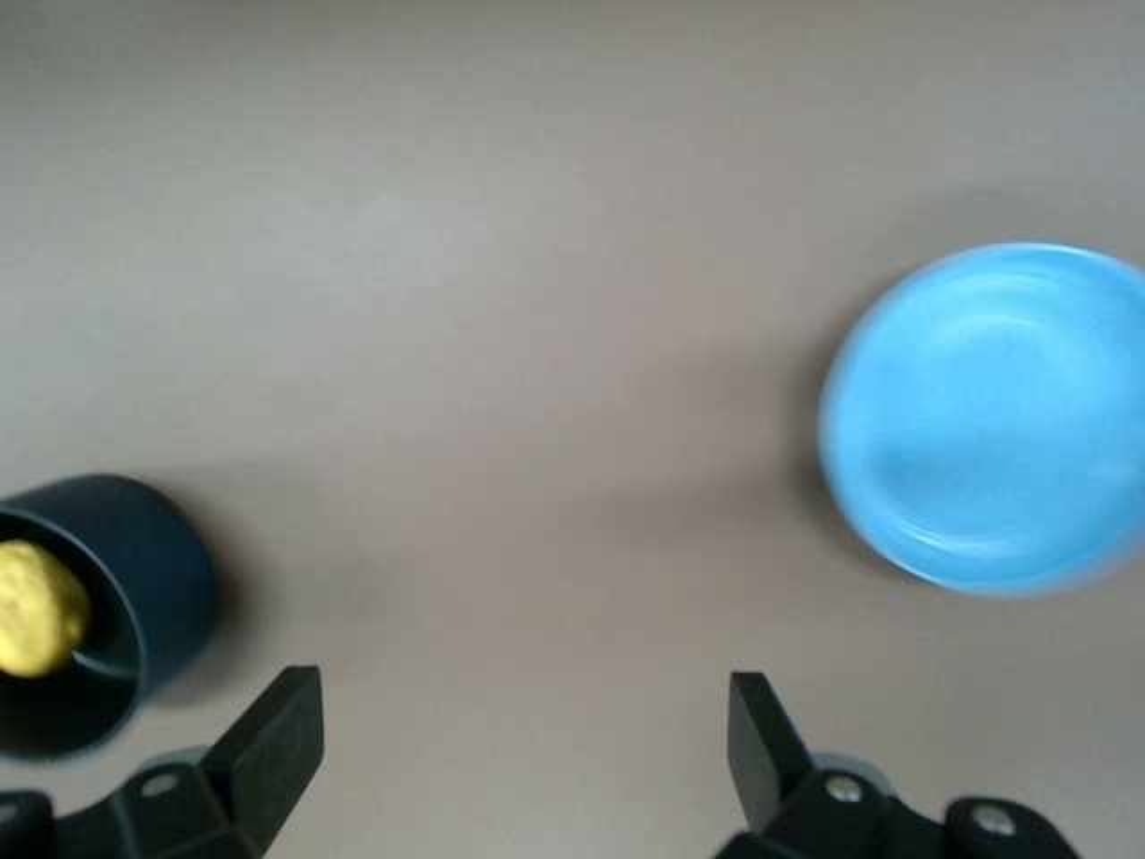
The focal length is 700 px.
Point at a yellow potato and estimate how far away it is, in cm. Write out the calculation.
Position in the image: (45, 609)
Endpoints: (44, 550), (44, 675)
Size in the image = 675 - 550 = 125 px
Actual size ≈ 7.8 cm
Depth = focal length · actual size / size in the image = 700 · 7.8 / 125 = 43.7 cm
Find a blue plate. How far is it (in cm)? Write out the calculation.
Position in the image: (984, 410)
Endpoints: (982, 247), (982, 593)
Size in the image = 593 - 247 = 346 px
Actual size ≈ 19.9 cm
Depth = focal length · actual size / size in the image = 700 · 19.9 / 346 = 40.3 cm
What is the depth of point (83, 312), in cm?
45.7
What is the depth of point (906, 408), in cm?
40.5
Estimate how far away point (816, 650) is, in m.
0.446
